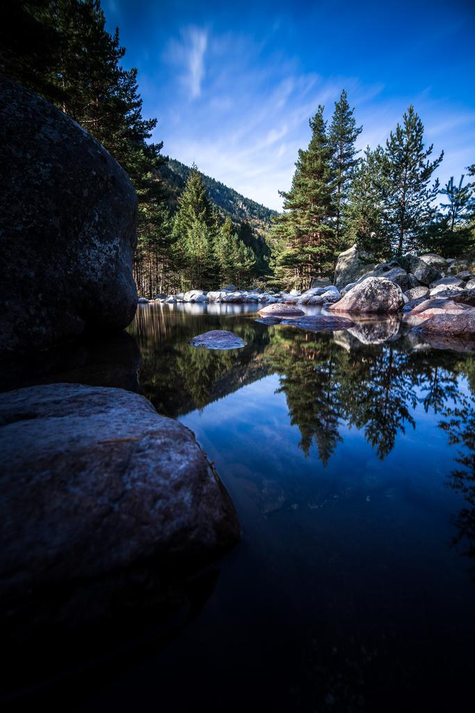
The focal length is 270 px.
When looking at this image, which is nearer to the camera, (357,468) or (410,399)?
(357,468)

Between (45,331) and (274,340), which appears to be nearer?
(45,331)

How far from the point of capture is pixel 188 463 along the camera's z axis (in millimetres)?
1296

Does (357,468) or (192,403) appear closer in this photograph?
(357,468)

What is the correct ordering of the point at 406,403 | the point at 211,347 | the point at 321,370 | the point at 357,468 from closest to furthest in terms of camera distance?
the point at 357,468 < the point at 406,403 < the point at 321,370 < the point at 211,347

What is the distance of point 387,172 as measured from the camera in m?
22.7

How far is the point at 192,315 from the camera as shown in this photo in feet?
42.2

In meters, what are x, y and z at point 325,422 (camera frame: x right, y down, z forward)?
(0.79, 0.59, 2.40)

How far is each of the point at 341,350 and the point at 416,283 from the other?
16.8 m

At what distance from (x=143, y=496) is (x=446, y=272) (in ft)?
81.9

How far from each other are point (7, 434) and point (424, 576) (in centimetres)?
195

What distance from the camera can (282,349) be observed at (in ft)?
18.0

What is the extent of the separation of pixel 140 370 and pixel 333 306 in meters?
13.0

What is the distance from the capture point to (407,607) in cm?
96

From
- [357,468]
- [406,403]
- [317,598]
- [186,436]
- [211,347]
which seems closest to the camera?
[317,598]

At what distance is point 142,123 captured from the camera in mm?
15742

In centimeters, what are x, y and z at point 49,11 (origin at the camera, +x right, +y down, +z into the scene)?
(-783, -1432, 1118)

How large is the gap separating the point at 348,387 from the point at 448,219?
1061 inches

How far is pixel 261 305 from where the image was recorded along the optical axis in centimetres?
2138

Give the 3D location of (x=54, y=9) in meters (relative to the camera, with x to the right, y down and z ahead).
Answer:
(-7.78, -14.75, 11.45)

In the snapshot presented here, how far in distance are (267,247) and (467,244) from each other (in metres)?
54.4

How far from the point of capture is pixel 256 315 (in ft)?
43.1

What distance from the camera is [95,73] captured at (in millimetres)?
11578
